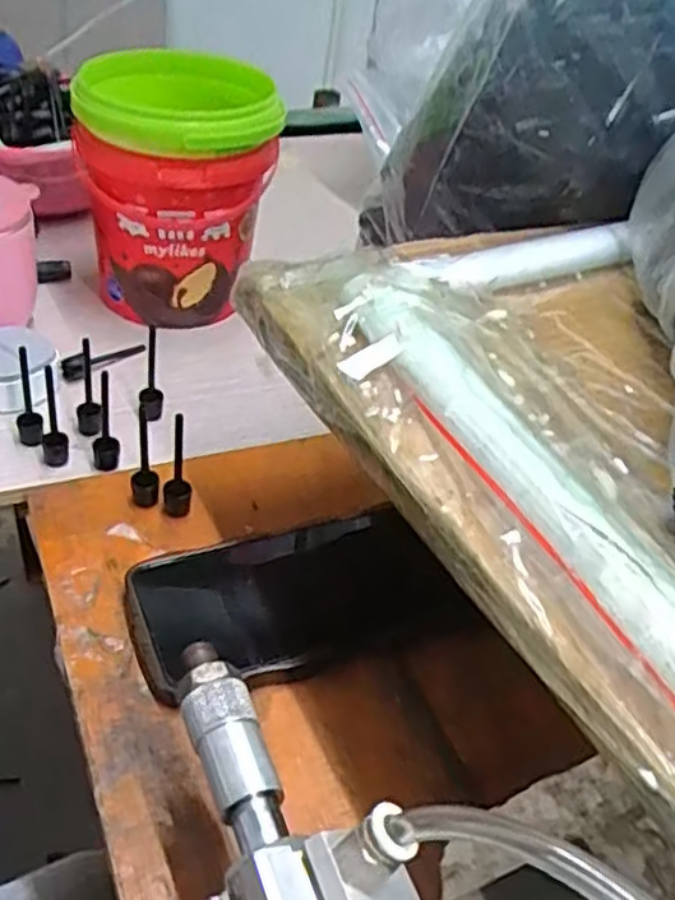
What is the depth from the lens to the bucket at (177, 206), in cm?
57.8
